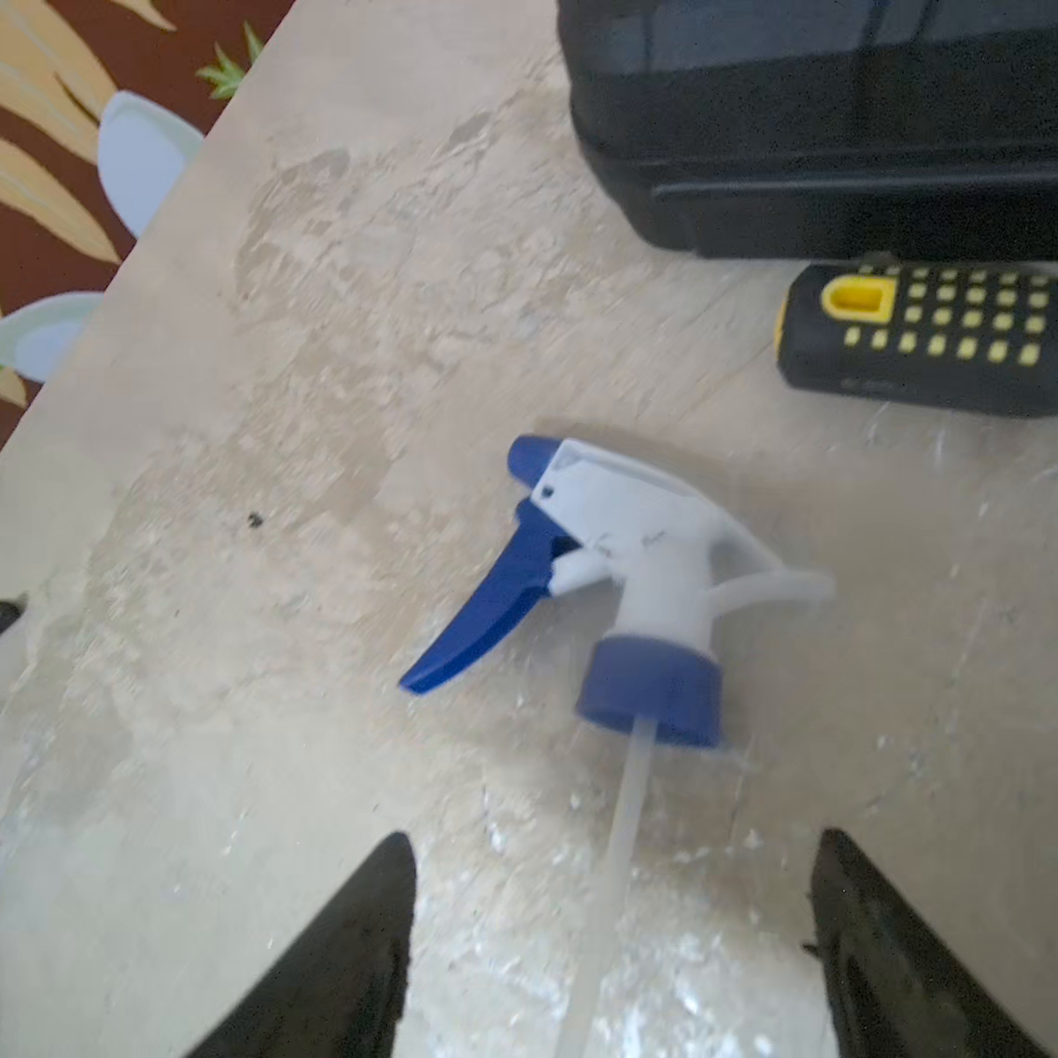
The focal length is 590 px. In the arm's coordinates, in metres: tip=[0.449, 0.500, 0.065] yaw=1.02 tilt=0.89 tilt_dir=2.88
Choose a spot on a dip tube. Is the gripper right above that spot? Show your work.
Dip tube: at (622, 826)
Going straight down, the gripper lands at: (677, 842)
Gap right in the image ≈ -0.012 m
Gap up in the image ≈ 0.003 m
Image right, in the arm's axes = (cos(yaw), sin(yaw)) = (cos(1.02), sin(1.02)) = (0.523, 0.852)
Image up, in the arm's axes = (-sin(yaw), cos(yaw)) = (-0.852, 0.523)
Move = gap right * image right + gap up * image up = -0.012 * (0.523, 0.852) + 0.003 * (-0.852, 0.523) = (-0.009, -0.009) m
New position = tip + move = (0.449, 0.500) + (-0.009, -0.009) = (0.440, 0.491) m
Length of the move = sqrt((-0.009)^2 + (-0.009)^2) = 0.013 m
Lined up (within 0.02 m)? 0.013 < 0.02, so yes
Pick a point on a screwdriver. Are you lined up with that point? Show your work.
Screwdriver: at (1028, 337)
Going straight down, the gripper lands at: (677, 842)
Gap right in the image ≈ 0.081 m
Gap up in the image ≈ 0.090 m
Image right, in the arm's axes = (cos(yaw), sin(yaw)) = (cos(1.02), sin(1.02)) = (0.523, 0.852)
Image up, in the arm's axes = (-sin(yaw), cos(yaw)) = (-0.852, 0.523)
Move = gap right * image right + gap up * image up = 0.081 * (0.523, 0.852) + 0.090 * (-0.852, 0.523) = (-0.034, 0.116) m
New position = tip + move = (0.449, 0.500) + (-0.034, 0.116) = (0.415, 0.616) m
Length of the move = sqrt((-0.034)^2 + 0.116^2) = 0.121 m
Lined up (within 0.02 m)? 0.121 >= 0.02, so no
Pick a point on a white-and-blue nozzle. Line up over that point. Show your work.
White-and-blue nozzle: at (636, 548)
Going straight down, the gripper lands at: (677, 842)
Gap right in the image ≈ -0.003 m
Gap up in the image ≈ 0.060 m
Image right, in the arm's axes = (cos(yaw), sin(yaw)) = (cos(1.02), sin(1.02)) = (0.523, 0.852)
Image up, in the arm's axes = (-sin(yaw), cos(yaw)) = (-0.852, 0.523)
Move = gap right * image right + gap up * image up = -0.003 * (0.523, 0.852) + 0.060 * (-0.852, 0.523) = (-0.053, 0.029) m
New position = tip + move = (0.449, 0.500) + (-0.053, 0.029) = (0.396, 0.529) m
Length of the move = sqrt((-0.053)^2 + 0.029^2) = 0.060 m
Lined up before moving (within 0.02 m)? 0.060 >= 0.02, so no
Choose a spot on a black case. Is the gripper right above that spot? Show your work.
Black case: at (1002, 121)
Going straight down, the gripper lands at: (677, 842)
Gap right in the image ≈ 0.078 m
Gap up in the image ≈ 0.118 m
Image right, in the arm's axes = (cos(yaw), sin(yaw)) = (cos(1.02), sin(1.02)) = (0.523, 0.852)
Image up, in the arm's axes = (-sin(yaw), cos(yaw)) = (-0.852, 0.523)
Move = gap right * image right + gap up * image up = 0.078 * (0.523, 0.852) + 0.118 * (-0.852, 0.523) = (-0.060, 0.128) m
New position = tip + move = (0.449, 0.500) + (-0.060, 0.128) = (0.389, 0.628) m
Length of the move = sqrt((-0.060)^2 + 0.128^2) = 0.141 m
Lined up (within 0.02 m)? 0.141 >= 0.02, so no
